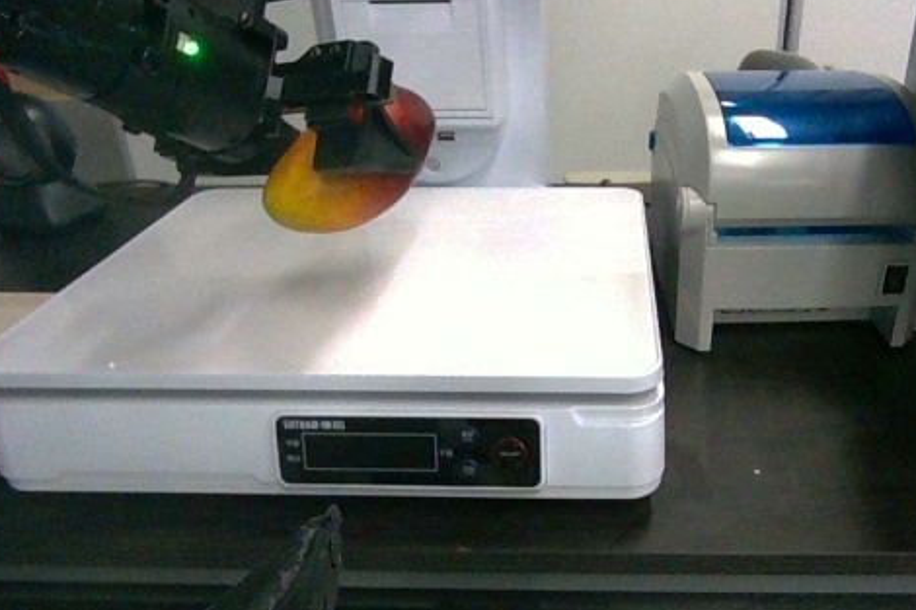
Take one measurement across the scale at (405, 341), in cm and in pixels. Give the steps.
Real span ≈ 35.6 cm
Edge pixels: (3, 334), (662, 347)
Span in pixels = √((662 − 3)² + (347 − 334)²) = 659 px
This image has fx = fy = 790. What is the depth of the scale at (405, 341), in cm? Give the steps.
Distance from the camera = focal length × real span / span in pixels = 790 × 35.6 / 659 = 42.7 cm
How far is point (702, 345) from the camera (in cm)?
57.3
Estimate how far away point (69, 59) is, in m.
0.280
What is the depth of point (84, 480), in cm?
41.2
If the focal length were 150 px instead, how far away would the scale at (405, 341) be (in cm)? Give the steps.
Distance from the camera = focal length × real span / span in pixels = 150 × 35.6 / 659 = 8.1 cm
